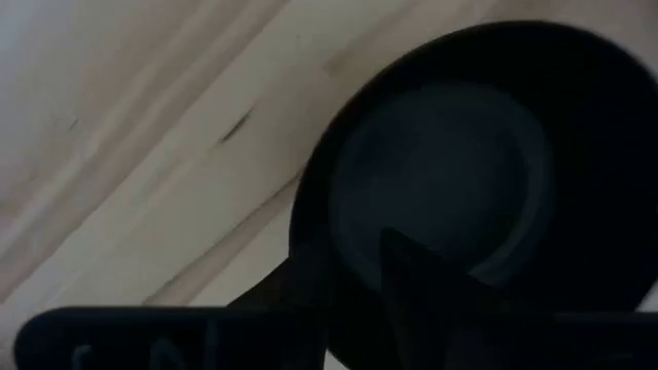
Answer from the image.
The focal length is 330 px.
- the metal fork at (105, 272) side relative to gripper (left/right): Not in the image.
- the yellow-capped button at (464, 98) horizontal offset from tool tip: Yellow-capped button not found.
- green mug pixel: Green mug not found.
